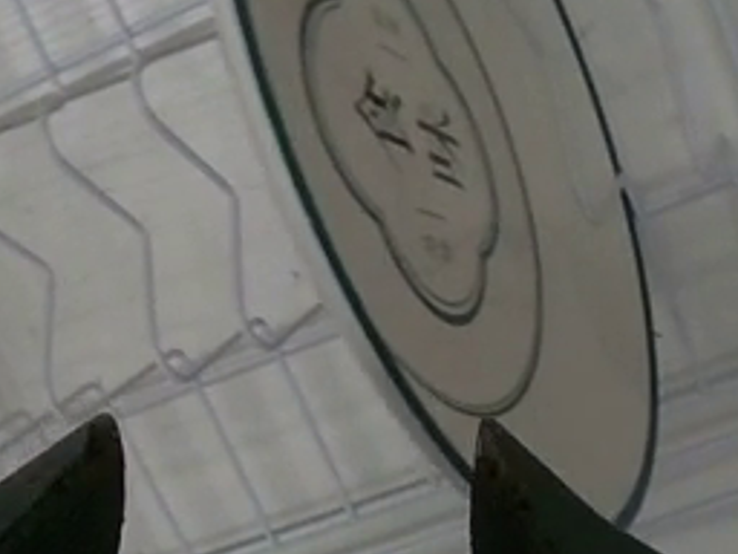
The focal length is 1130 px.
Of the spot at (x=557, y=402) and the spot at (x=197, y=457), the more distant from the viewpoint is the spot at (x=197, y=457).
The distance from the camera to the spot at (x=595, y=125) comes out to 351 millimeters.
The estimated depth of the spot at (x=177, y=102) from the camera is 372 millimeters.
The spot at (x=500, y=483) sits 121 millimeters from the camera.
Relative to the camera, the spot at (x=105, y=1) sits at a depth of 366 millimeters.
